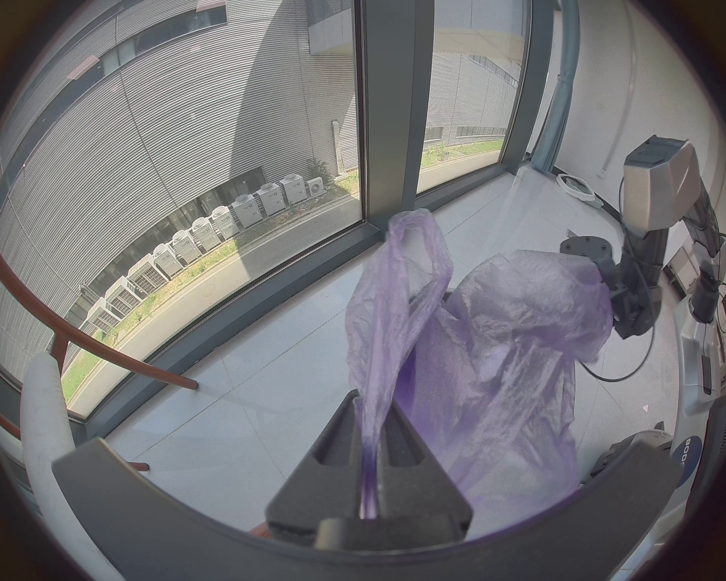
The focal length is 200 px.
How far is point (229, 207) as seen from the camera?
37.3 cm

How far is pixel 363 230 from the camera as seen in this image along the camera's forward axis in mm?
654

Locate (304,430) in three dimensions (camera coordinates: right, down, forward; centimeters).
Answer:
(-12.8, 30.4, 36.1)

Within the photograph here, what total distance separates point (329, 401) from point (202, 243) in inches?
18.44

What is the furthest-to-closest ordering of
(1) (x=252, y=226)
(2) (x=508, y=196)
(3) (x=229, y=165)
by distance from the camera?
(2) (x=508, y=196) → (1) (x=252, y=226) → (3) (x=229, y=165)

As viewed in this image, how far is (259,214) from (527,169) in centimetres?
233.6

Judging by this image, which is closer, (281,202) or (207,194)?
(207,194)

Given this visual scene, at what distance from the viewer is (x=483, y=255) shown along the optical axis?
2.148 ft

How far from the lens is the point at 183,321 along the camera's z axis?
0.433m

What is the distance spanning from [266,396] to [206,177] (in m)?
0.499

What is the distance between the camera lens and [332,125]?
39.5 cm

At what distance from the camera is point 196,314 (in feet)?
1.490

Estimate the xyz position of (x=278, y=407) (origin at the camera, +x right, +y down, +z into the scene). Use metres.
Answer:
(-0.196, 0.267, 0.388)

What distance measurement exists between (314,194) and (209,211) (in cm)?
27.4

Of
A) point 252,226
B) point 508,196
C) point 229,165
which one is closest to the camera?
point 229,165

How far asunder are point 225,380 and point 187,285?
263 mm

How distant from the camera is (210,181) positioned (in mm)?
308

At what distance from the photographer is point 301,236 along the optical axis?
1.852 feet

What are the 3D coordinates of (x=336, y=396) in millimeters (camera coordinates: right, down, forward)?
(-60, 238, 406)

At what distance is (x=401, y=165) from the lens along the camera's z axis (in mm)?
427

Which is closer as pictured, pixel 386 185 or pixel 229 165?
pixel 229 165

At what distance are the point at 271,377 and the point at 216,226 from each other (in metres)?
0.382

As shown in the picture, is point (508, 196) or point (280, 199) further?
point (508, 196)
